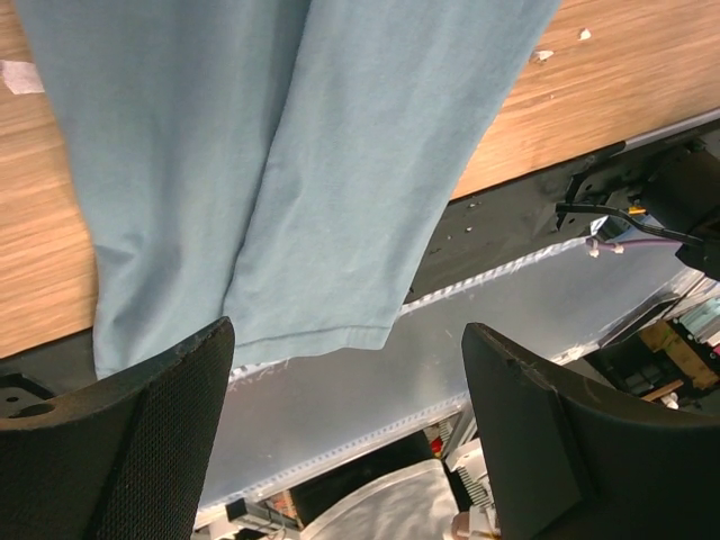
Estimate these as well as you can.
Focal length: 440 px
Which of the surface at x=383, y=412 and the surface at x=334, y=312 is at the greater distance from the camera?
the surface at x=383, y=412
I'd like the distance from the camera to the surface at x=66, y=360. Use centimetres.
about 27.6 centimetres
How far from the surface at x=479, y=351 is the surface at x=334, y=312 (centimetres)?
about 22.1 centimetres
